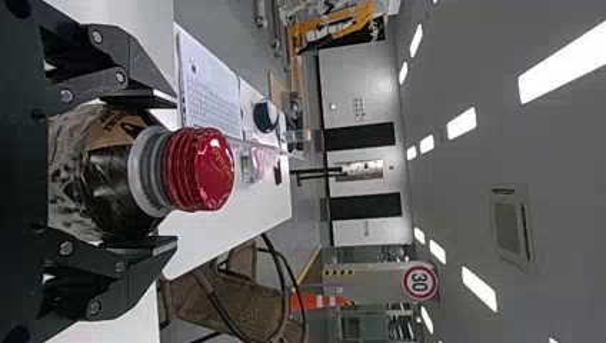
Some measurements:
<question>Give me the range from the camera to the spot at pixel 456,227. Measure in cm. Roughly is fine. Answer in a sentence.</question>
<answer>From where the picture was taken, the spot at pixel 456,227 is about 512 cm away.</answer>
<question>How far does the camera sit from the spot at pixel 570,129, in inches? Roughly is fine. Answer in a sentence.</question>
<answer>Measured from the camera, the spot at pixel 570,129 is 92 in away.</answer>
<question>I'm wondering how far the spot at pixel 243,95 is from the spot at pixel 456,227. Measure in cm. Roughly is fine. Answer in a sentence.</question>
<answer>The 3D distance between the spot at pixel 456,227 and the spot at pixel 243,95 comes to 495 cm.</answer>
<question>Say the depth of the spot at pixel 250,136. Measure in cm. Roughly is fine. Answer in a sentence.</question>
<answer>The camera is separated from the spot at pixel 250,136 by 117 cm.</answer>
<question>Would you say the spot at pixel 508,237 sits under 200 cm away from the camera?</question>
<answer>no</answer>
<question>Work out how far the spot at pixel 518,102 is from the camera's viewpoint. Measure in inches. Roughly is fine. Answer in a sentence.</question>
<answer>The spot at pixel 518,102 has a depth from the camera of 119 in.</answer>
